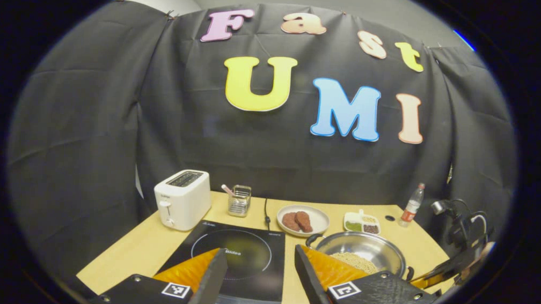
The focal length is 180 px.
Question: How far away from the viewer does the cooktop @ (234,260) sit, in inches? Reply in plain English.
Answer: 13.5 in.

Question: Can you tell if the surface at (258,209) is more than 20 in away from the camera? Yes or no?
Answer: yes

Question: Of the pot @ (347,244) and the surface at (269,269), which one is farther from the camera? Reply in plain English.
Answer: The pot @ (347,244), by depth.

